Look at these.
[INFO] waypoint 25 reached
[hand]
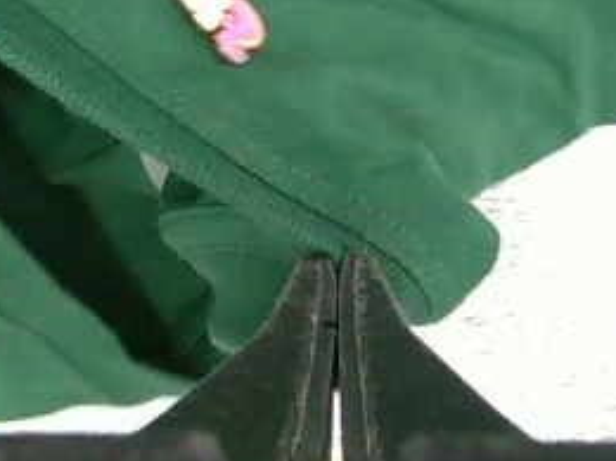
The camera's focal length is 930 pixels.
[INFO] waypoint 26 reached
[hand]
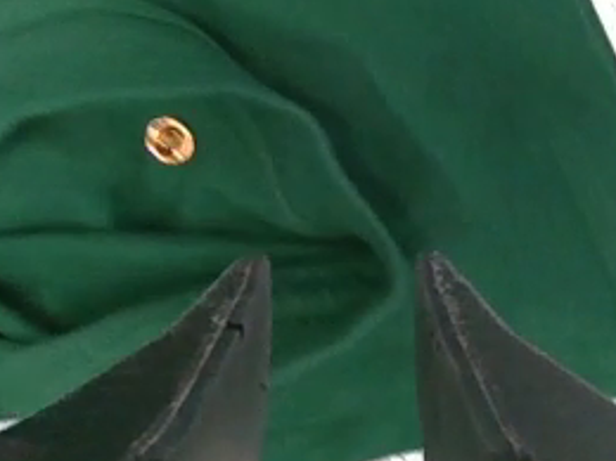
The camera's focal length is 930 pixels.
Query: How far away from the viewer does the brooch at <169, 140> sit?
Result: 25.3 cm
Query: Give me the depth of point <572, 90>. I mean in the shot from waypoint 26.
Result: 23.3 cm
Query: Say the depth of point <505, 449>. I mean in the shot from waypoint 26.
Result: 7.5 cm
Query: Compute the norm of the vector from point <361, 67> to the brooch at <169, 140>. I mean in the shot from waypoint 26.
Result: 5.6 cm
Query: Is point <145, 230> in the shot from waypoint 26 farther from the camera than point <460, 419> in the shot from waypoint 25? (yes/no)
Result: yes
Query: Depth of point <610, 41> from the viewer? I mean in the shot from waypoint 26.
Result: 22.9 cm
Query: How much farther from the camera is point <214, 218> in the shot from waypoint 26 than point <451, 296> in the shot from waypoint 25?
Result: 9.9 cm
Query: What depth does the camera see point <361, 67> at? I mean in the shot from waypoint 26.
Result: 24.3 cm
